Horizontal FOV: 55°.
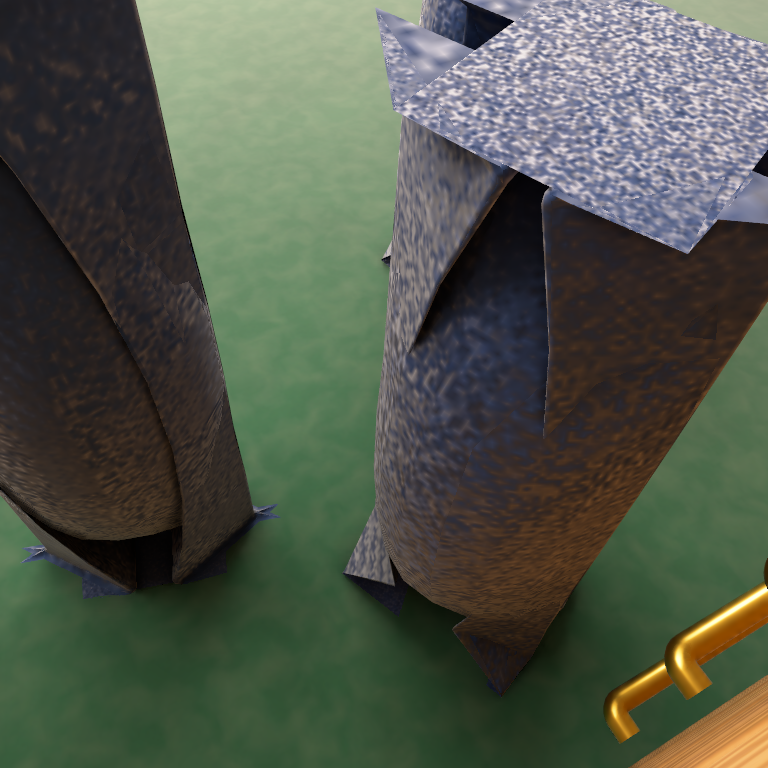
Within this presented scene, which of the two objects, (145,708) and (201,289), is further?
(145,708)

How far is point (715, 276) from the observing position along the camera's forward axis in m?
0.382

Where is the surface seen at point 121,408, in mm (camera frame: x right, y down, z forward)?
(-215, 20, 603)

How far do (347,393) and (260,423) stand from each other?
0.140 meters

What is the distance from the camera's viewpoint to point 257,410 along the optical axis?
1.108 m

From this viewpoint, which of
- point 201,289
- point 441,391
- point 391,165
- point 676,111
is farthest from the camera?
point 391,165

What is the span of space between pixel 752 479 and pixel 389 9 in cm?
140.9

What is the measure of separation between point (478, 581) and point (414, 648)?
31.9 centimetres

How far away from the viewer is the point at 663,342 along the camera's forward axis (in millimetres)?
420

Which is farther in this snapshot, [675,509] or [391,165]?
[391,165]

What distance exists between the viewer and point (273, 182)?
55.90 inches

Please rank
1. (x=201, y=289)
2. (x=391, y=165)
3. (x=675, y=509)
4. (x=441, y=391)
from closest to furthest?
(x=441, y=391) < (x=201, y=289) < (x=675, y=509) < (x=391, y=165)

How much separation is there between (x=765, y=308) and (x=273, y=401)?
858 millimetres

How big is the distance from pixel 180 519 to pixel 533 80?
645 millimetres

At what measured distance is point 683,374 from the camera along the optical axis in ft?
1.446

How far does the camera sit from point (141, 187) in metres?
0.516

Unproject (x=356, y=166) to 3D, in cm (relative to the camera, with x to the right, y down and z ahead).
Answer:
(-5.5, -43.2, 145.8)

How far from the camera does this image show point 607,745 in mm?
853

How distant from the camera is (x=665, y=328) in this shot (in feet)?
1.352

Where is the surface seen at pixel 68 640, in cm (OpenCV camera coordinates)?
(-38.6, 31.4, 89.9)

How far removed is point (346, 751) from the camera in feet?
2.751

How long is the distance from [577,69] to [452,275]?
136mm

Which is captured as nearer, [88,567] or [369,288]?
[88,567]
